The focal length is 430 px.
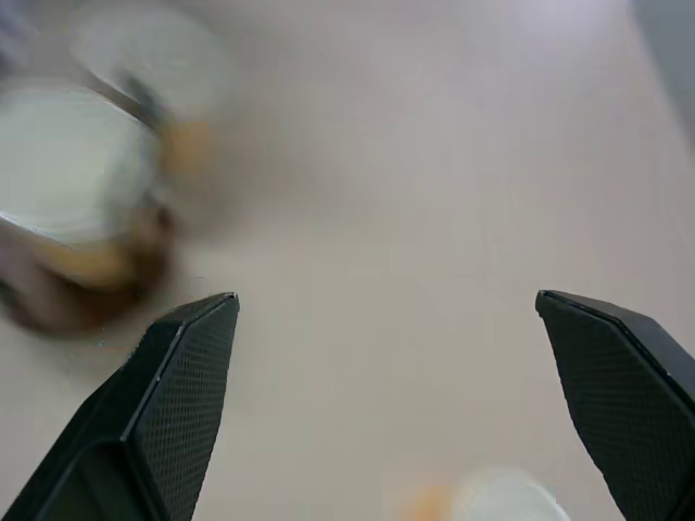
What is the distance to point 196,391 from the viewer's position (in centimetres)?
7.5

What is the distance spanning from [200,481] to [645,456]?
0.074 m

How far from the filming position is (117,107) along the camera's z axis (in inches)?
7.77

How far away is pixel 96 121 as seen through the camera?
0.630 ft

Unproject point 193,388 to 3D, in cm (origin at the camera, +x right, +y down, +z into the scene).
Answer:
(-2.6, 2.2, 7.4)

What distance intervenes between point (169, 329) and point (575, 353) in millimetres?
79

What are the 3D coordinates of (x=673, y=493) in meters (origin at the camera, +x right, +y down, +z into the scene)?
(0.049, 0.034, 0.063)

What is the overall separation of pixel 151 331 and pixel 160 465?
22 millimetres

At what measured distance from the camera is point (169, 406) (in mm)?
65

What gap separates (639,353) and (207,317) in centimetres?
7.5

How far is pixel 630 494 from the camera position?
0.228 feet

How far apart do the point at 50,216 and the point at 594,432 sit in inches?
7.41

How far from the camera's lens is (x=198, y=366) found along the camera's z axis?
7.7cm

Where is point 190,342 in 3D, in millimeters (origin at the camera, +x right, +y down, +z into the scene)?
(-26, 14, 74)

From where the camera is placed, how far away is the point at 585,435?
8.3cm

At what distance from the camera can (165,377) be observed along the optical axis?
64 millimetres

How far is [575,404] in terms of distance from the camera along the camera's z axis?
0.088 meters
